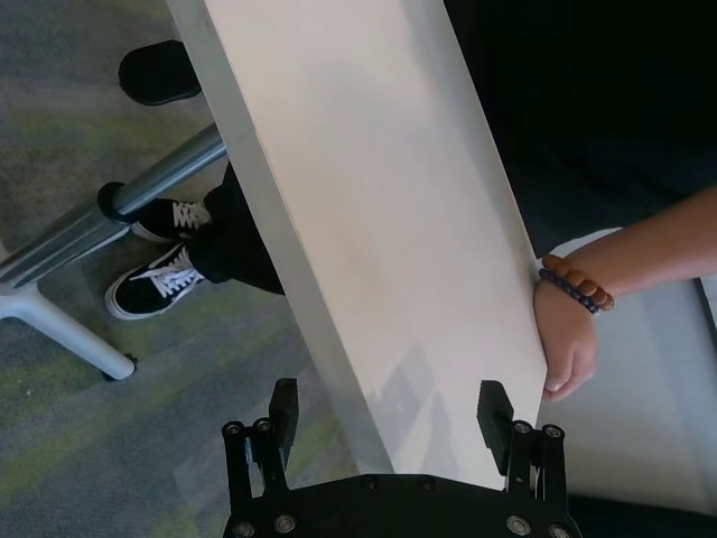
Prompt: Tell me which of the point at (434, 22) and the point at (76, 233) is more distant from the lens. Use a full sentence.
Response: For the point at (434, 22) versus the point at (76, 233), the deeper object is the point at (76, 233).

Prompt: From where the camera sits, does the point at (366, 247) lie nearer than the point at (31, 28)?
Response: yes

Prompt: Which is the more faraway one, the point at (118, 279) or the point at (45, 417)? Use a full sentence.
Response: From the camera's viewpoint, the farther of the point at (118, 279) and the point at (45, 417) is the point at (118, 279).

Prompt: the depth at the point at (379, 187)? Answer in mm. Use a full sentence.
Response: In this image, the depth of the point at (379, 187) is roughly 211 mm.

Prompt: Judging from the image, how far is the point at (76, 233) from the point at (45, 417)? Answer in mm. Use a full sentence.
Response: The segment joining the point at (76, 233) and the point at (45, 417) has a length of 421 mm.

